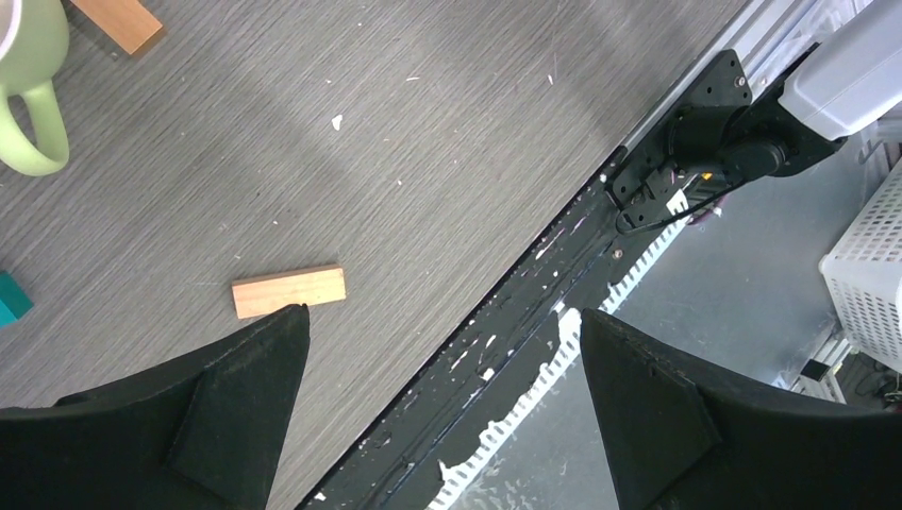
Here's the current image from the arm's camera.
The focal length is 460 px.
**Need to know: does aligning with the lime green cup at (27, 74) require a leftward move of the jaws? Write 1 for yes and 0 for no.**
1

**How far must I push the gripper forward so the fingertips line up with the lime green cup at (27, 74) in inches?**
4.1 in.

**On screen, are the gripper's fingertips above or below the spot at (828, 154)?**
Below.

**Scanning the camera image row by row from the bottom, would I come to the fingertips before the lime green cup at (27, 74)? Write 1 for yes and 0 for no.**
1.

